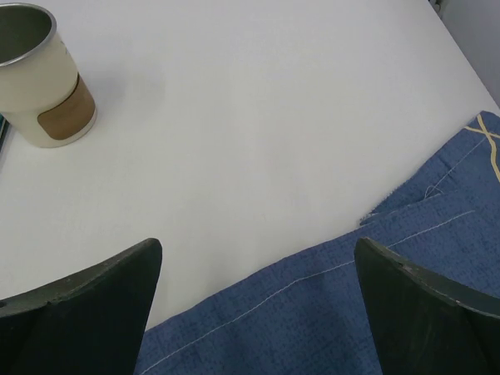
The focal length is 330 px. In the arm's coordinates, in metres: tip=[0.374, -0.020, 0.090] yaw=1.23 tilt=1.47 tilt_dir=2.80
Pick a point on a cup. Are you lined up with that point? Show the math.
Cup: pixel (47, 101)
Where the gripper would land if lowered vertically: (260, 297)
Error right in the image ~ -0.160 m
Error up in the image ~ 0.132 m
Image right, in the arm's axes = (cos(yaw), sin(yaw)) = (cos(1.23), sin(1.23)) = (0.334, 0.942)
Image up, in the arm's axes = (-sin(yaw), cos(yaw)) = (-0.942, 0.334)
Move = error right * image right + error up * image up = -0.160 * (0.334, 0.942) + 0.132 * (-0.942, 0.334) = (-0.178, -0.107) m
New position = tip + move = (0.374, -0.020) + (-0.178, -0.107) = (0.196, -0.127) m
Length of the move = sqrt((-0.178)**2 + (-0.107)**2) = 0.208 m
Lined up (within 0.02 m)? 0.208 >= 0.02, so no
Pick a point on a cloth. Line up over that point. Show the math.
Cloth: pixel (284, 334)
Where the gripper would land if lowered vertically: (260, 297)
Error right in the image ~ 0.014 m
Error up in the image ~ -0.022 m
Image right, in the arm's axes = (cos(yaw), sin(yaw)) = (cos(1.23), sin(1.23)) = (0.334, 0.942)
Image up, in the arm's axes = (-sin(yaw), cos(yaw)) = (-0.942, 0.334)
Move = error right * image right + error up * image up = 0.014 * (0.334, 0.942) + (-0.022) * (-0.942, 0.334) = (0.025, 0.006) m
New position = tip + move = (0.374, -0.020) + (0.025, 0.006) = (0.399, -0.014) m
Length of the move = sqrt(0.025**2 + 0.006**2) = 0.026 m
Already lined up (within 0.02 m)? 0.026 >= 0.02, so no
